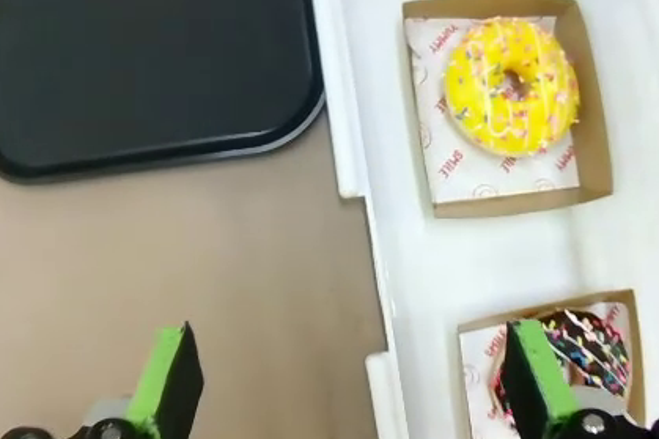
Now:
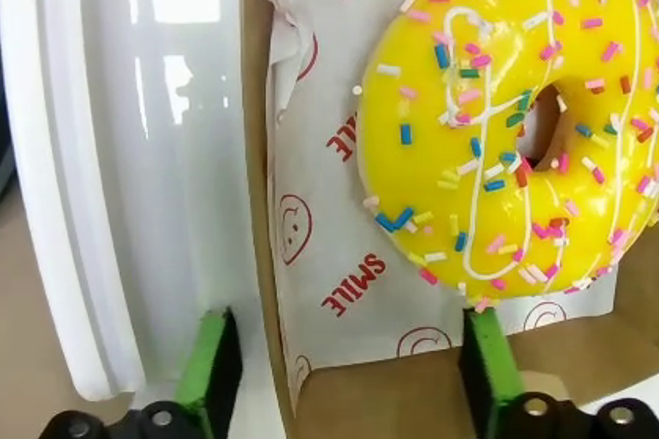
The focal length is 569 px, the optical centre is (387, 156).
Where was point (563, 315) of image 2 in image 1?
[553, 186]
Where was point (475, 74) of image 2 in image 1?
[480, 58]
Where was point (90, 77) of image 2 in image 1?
[351, 74]
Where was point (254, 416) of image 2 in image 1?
[410, 230]
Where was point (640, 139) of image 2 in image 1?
[550, 80]
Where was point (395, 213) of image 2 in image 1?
[461, 109]
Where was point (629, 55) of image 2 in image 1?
[535, 50]
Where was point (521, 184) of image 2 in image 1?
[505, 98]
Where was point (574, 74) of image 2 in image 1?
[516, 58]
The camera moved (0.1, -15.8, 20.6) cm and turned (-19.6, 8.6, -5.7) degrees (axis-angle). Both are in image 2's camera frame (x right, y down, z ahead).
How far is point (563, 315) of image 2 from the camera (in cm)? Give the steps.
In image 1: (553, 186)
Lens distortion: too large to triangulate
Estimated depth ≈ 18.1 cm
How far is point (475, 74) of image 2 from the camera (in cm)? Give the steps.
In image 1: (480, 58)
Lens distortion: small
With the camera's turn undone = (480, 58) rotated by (19.6, -8.6, 5.7) degrees = (420, -154)
Disparity in y = -154 - 74 = -228 px
Pixels from centre = -154 - 156 = -310 px
Depth = (focal length * move down - pixels from centre * move ahead) / disparity = (569 * (-15.8) - (-310) * 20.6) / (-228) = (-8990.2 - (-6386)) / (-228) = -2604.2 / (-228) = 11.4 cm
